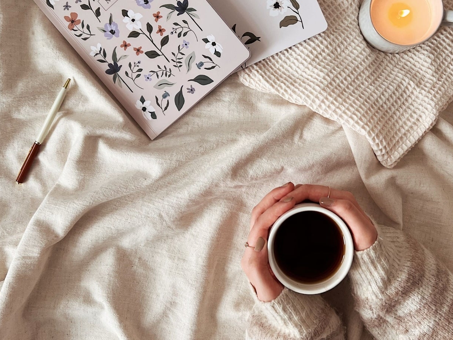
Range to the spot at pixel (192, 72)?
54.8 cm.
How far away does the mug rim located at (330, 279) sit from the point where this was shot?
47.5 cm.
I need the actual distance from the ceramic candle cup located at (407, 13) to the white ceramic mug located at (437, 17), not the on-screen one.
3.3 cm.
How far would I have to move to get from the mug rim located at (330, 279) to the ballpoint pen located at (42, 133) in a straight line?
33.2 cm.
